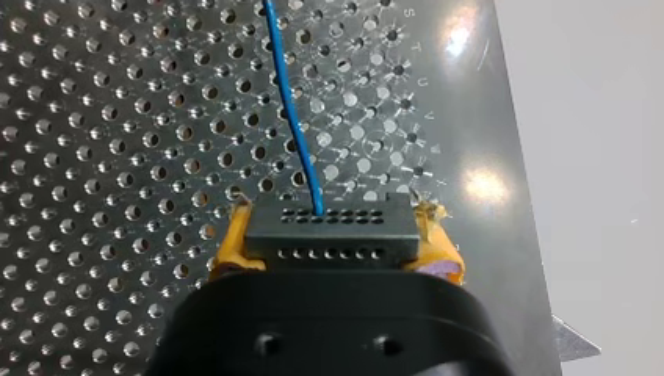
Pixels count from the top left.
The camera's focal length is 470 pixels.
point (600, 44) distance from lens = 30.2 cm
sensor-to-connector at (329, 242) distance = 11.1 cm
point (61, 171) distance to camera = 28.2 cm
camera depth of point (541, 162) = 30.3 cm
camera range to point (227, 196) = 28.5 cm
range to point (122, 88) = 28.0 cm
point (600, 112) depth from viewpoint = 30.6 cm
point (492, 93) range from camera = 28.8 cm
